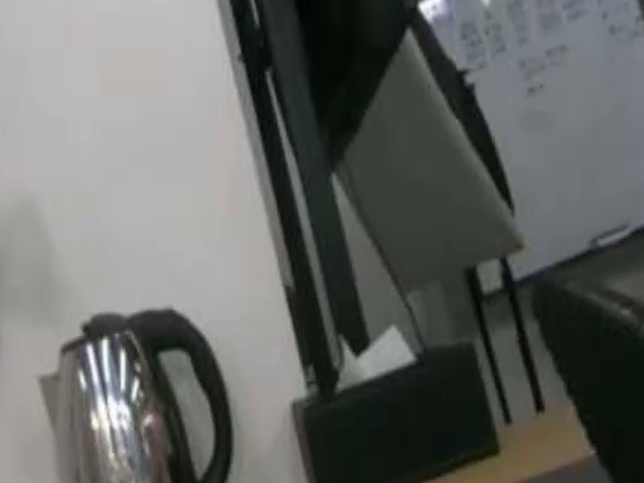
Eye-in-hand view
1. Which one is more distant from the lens: the point at column 564, row 166 or the point at column 30, row 319?
1) the point at column 564, row 166
2) the point at column 30, row 319
1)
2. is the point at column 167, row 401 nearer to camera compared to the point at column 528, row 252
1) No
2) Yes
2)
3. Along the viewing direction, how far away is the point at column 635, row 169?
1) 300 centimeters
2) 546 centimeters
3) 165 centimeters
1)
4. I'm trying to figure out if the point at column 51, row 392 or the point at column 234, row 471 is closer to the camera. Which?
1) the point at column 234, row 471
2) the point at column 51, row 392
2)
